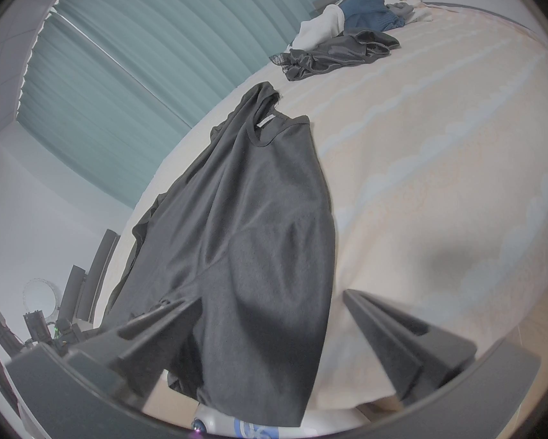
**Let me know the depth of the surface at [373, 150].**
11.0 cm.

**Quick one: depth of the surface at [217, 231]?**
16.1 cm.

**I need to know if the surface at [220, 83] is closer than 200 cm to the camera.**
Yes.

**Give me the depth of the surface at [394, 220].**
8.1 cm.

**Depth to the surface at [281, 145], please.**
17.3 cm.

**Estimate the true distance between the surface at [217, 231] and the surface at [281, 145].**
11.4 cm.

